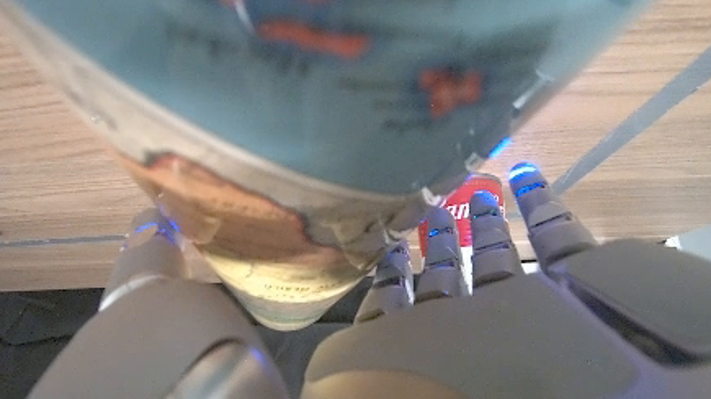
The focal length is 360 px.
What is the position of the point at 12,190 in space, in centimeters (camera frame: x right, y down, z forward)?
(-25.3, -0.6, 24.8)

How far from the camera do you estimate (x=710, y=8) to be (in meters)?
0.15

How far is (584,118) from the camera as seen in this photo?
211 mm

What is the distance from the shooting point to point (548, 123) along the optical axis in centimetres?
21.3

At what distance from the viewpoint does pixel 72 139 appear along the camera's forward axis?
0.20 metres

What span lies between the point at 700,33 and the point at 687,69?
0.02 meters

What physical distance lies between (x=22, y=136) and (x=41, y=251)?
10.88 inches

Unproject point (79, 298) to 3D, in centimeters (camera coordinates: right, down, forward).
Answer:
(-55.9, 18.4, 68.6)

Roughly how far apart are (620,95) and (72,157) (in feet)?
1.02

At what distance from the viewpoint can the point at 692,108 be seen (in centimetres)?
20.8

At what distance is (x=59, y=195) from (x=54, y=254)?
0.667 feet

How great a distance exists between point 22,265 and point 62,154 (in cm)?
36.7

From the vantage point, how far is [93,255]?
0.42 meters

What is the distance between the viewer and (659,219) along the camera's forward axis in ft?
1.29

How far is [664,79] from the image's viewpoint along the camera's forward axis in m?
0.18

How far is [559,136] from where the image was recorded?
22.7 cm

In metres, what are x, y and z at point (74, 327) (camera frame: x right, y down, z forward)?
(-0.564, 0.236, 0.678)

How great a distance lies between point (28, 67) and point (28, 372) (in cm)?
82.1
